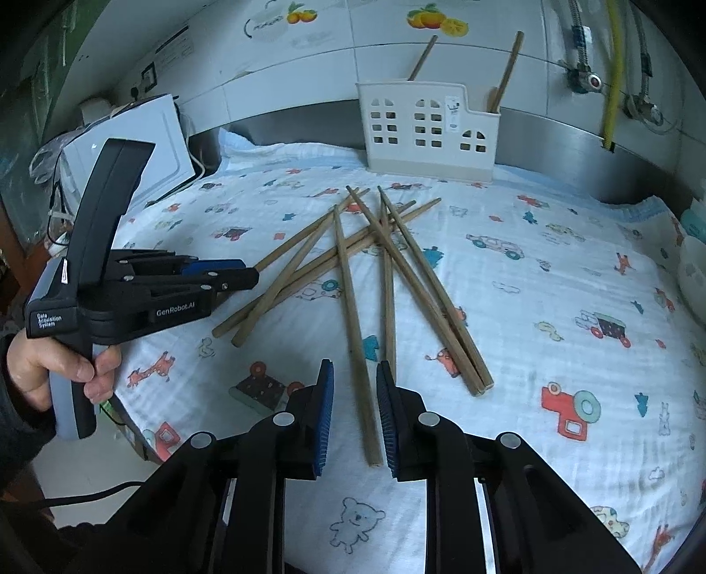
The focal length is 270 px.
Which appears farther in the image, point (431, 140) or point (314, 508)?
point (431, 140)

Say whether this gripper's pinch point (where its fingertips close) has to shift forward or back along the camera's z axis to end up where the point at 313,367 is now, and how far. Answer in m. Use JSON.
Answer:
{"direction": "forward", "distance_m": 0.026}

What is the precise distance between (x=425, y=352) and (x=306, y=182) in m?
0.320

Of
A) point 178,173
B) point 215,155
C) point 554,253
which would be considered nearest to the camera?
point 554,253

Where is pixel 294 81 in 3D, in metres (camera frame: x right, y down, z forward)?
(-0.113, -0.427, 0.395)

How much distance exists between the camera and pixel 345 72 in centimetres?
35.9

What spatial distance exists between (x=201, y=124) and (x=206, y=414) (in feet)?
2.371

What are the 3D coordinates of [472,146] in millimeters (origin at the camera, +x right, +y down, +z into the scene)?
(160, -205, 295)

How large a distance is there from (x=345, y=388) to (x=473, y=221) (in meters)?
0.211

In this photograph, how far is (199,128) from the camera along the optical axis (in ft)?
1.738

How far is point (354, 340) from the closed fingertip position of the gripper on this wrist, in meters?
0.037

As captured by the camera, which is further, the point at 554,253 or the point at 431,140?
the point at 431,140

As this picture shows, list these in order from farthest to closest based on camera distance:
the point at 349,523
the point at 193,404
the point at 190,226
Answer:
the point at 190,226, the point at 193,404, the point at 349,523

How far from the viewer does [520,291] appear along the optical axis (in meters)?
0.178

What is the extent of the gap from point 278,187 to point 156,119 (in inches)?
15.96

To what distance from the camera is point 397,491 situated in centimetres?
10.0

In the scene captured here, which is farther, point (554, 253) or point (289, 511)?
point (554, 253)

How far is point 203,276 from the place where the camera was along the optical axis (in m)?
0.164

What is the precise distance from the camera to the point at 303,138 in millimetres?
464

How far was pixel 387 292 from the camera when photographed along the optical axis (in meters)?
0.185

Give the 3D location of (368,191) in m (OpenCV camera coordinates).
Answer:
(0.021, -0.136, 0.322)

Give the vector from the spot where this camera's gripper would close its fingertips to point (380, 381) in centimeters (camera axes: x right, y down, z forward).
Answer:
(1.1, -0.2, -1.8)

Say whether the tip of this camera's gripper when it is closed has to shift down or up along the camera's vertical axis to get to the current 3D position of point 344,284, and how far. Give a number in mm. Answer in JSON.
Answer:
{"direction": "up", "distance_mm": 48}

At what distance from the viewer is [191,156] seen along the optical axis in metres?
0.546

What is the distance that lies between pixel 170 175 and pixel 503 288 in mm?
686

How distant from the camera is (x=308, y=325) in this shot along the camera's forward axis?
179 millimetres

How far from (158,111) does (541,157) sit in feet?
2.538
